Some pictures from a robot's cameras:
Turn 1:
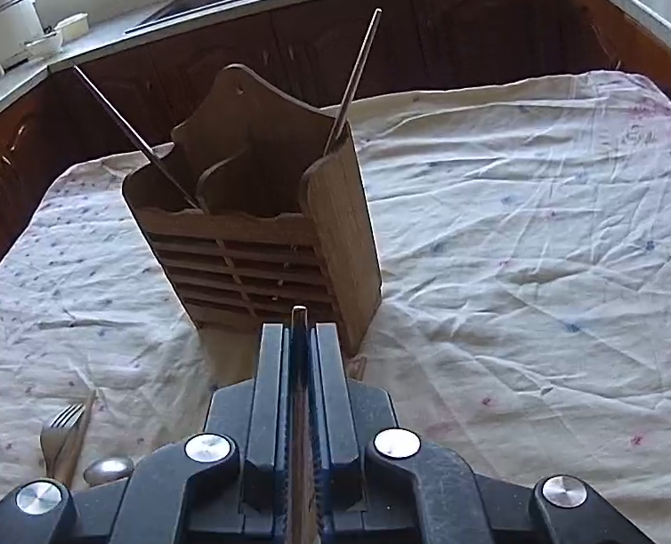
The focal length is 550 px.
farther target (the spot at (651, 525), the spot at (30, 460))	the spot at (30, 460)
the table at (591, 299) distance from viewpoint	35 cm
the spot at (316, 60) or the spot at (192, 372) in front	the spot at (192, 372)
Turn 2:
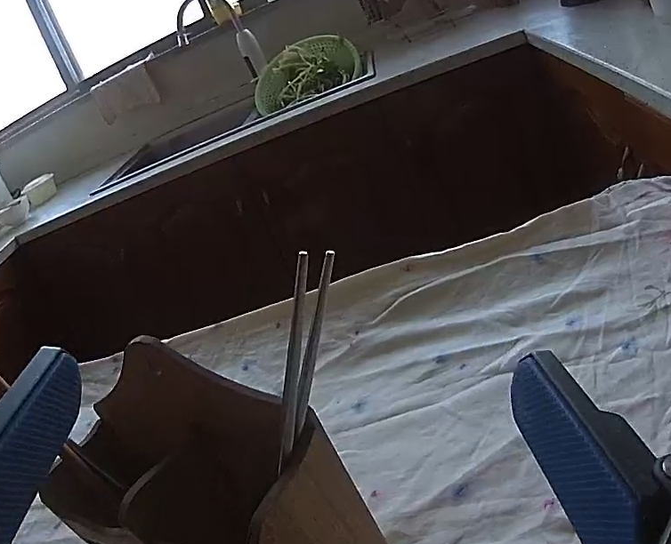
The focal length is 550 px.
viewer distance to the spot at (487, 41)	106 cm
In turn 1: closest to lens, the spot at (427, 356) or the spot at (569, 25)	the spot at (427, 356)
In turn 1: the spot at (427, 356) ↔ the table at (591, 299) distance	12 cm
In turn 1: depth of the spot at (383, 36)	124 cm
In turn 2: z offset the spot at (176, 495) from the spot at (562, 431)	14 cm
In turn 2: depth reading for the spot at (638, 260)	41 cm
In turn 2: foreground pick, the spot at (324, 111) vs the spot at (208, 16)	the spot at (324, 111)
